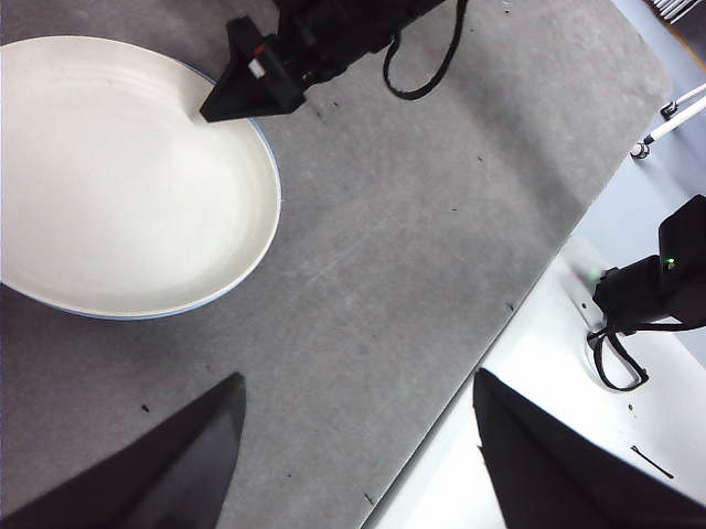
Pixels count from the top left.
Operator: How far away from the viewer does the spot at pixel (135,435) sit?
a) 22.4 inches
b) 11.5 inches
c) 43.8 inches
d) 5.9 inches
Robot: b
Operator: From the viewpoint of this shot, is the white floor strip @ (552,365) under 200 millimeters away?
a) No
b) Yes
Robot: a
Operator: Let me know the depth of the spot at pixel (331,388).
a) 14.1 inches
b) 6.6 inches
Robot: a
